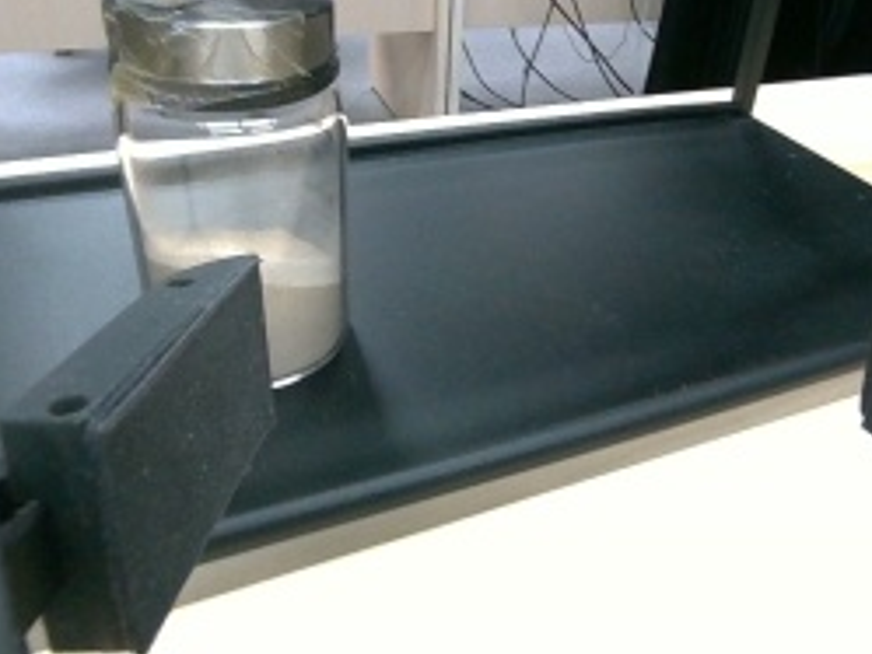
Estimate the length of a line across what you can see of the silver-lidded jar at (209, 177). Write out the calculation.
Actual size ≈ 5.6 cm
Opposite edges: (122, 187), (345, 162)
Size in pixels = √((345 - 122)² + (187 - 162)²) = 224 px
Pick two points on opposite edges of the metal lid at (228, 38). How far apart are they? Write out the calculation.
Actual size ≈ 4.8 cm
Opposite edges: (110, 38), (330, 38)
Size in pixels = 330 - 110 = 220 px
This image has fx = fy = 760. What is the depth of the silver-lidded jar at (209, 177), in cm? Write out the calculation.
Depth = focal length × actual size / size in pixels = 760 × 5.6 / 224 = 19.0 cm
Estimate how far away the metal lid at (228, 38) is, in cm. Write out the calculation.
Depth = focal length × actual size / size in pixels = 760 × 4.8 / 220 = 16.6 cm
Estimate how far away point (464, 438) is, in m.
0.211
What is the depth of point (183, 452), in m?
0.077
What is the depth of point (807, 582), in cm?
18.9
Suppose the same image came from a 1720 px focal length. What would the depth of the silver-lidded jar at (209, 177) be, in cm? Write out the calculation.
Depth = focal length × actual size / size in pixels = 1720 × 5.6 / 224 = 43.0 cm
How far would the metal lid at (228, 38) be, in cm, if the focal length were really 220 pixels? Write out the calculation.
Depth = focal length × actual size / size in pixels = 220 × 4.8 / 220 = 4.8 cm
